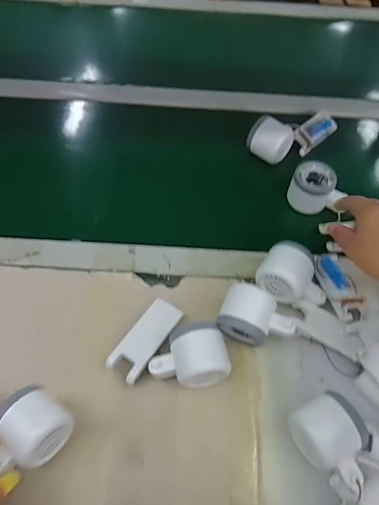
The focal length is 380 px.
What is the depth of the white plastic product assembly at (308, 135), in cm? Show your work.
Edge pixels: (247, 136), (335, 131)
True size: about 14.0 cm
Size in the image = sqrt((335 - 247)^2 + (136 - 131)^2) = 88 px
Distance from the camera = focal length * true size / size in the image = 380 * 14.0 / 88 = 60.5 cm
